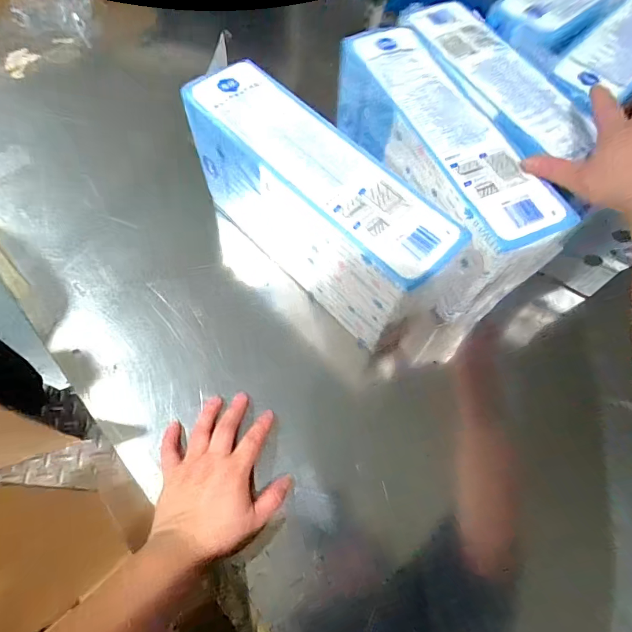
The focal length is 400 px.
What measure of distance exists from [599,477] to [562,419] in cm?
6.8

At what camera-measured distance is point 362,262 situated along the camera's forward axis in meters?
0.349

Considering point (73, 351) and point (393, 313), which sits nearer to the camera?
point (393, 313)

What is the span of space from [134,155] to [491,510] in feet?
2.423

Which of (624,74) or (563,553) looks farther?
(563,553)

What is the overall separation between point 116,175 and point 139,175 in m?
0.031

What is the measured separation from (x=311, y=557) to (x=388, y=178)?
0.362 metres

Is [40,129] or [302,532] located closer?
[302,532]

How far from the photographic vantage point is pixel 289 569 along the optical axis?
0.366 m

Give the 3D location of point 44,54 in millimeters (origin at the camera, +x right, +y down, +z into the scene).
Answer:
(-443, -427, 648)

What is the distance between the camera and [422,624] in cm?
36.0

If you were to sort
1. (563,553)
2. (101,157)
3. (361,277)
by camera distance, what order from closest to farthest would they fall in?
(361,277) → (563,553) → (101,157)

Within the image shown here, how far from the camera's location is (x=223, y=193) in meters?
0.486

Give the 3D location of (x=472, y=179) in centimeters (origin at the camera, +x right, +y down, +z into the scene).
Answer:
(14.9, -13.0, 37.7)

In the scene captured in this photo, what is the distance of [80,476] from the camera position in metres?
0.703

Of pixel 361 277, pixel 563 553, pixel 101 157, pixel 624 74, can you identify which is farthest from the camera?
pixel 101 157

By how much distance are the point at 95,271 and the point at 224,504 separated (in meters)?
0.324

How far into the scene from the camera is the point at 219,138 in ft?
1.324

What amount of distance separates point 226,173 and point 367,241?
0.665ft

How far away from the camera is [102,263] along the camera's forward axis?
49.8 cm

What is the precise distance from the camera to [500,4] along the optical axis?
1.540ft

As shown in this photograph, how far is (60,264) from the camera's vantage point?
0.490 m

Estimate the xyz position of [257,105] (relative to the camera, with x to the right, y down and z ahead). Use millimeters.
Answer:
(-59, -211, 398)
